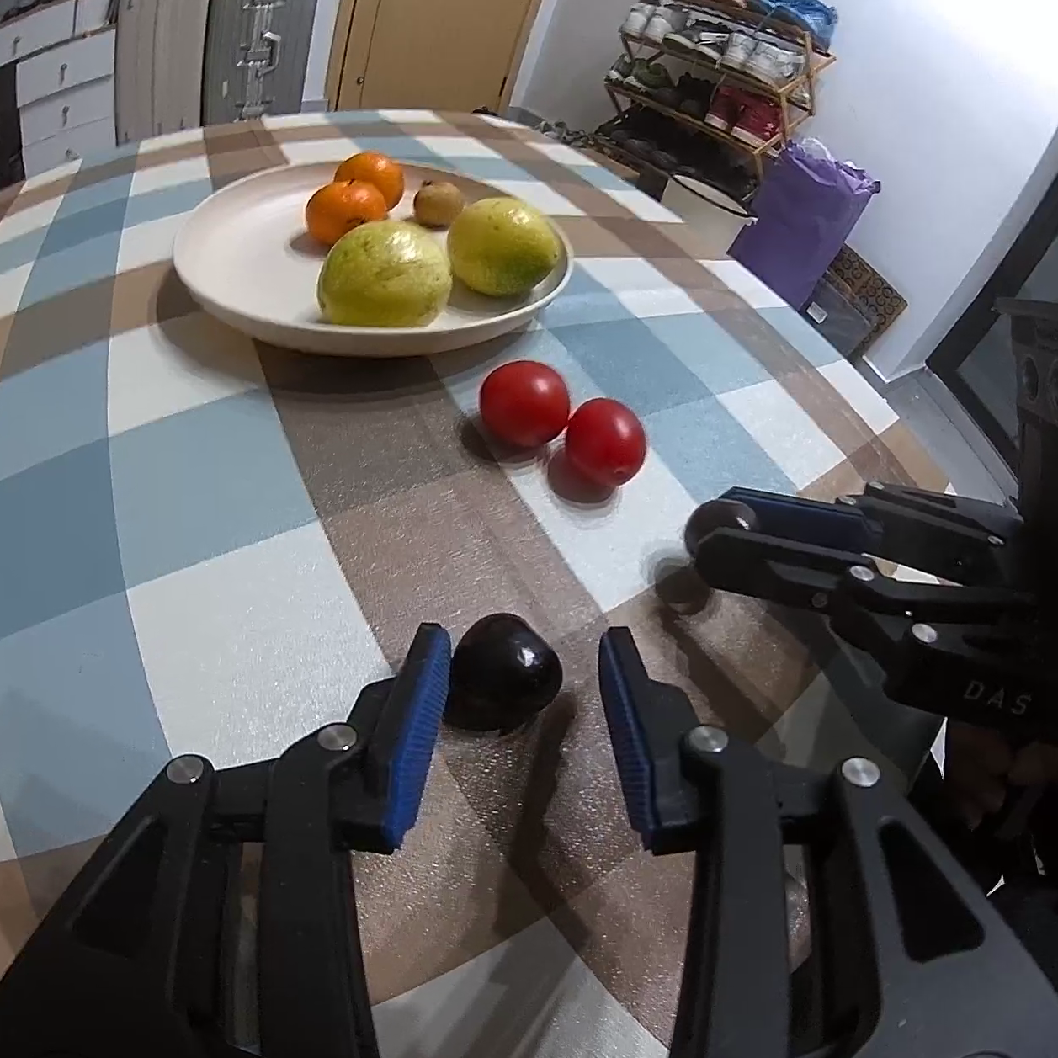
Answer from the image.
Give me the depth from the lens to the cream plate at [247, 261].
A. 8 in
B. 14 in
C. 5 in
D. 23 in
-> A
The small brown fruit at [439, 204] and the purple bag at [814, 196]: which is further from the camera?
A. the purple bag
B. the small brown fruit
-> A
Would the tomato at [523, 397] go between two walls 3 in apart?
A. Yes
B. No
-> A
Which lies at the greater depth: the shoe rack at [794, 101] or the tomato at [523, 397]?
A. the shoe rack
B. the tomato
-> A
